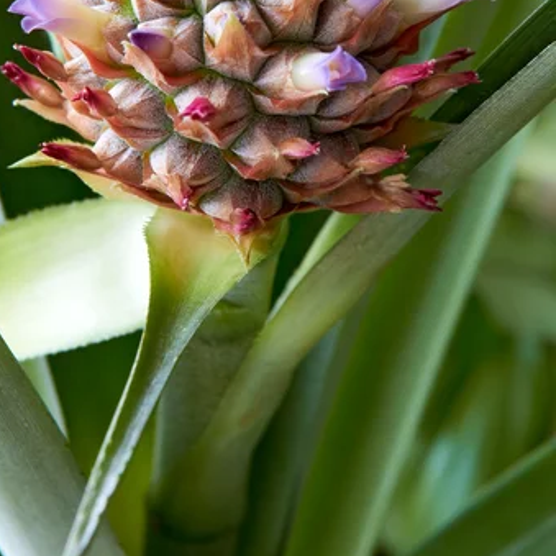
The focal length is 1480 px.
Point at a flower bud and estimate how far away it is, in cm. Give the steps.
Pixel: (61, 17)
Edge pixels: (15, 0), (102, 31)
Apparent size = √((102 - 15)² + (31 - 0)²) = 92 px
True size ≈ 1.8 cm
Distance = focal length × true size / apparent size = 1480 × 1.8 / 92 = 29.0 cm
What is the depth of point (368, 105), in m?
0.286
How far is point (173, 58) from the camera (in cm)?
28.4
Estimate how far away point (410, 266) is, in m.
0.380
